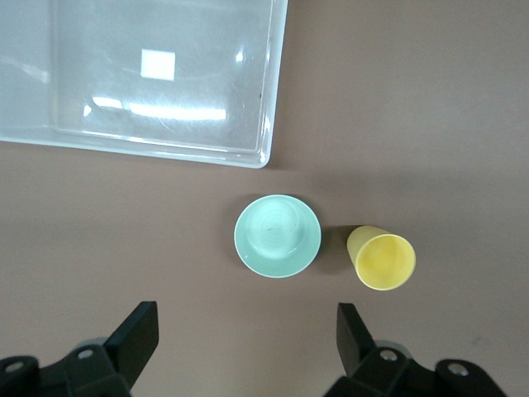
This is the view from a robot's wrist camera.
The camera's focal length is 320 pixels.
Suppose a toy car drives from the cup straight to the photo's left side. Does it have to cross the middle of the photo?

yes

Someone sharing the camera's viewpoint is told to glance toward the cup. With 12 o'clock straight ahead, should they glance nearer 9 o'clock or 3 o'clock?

3 o'clock

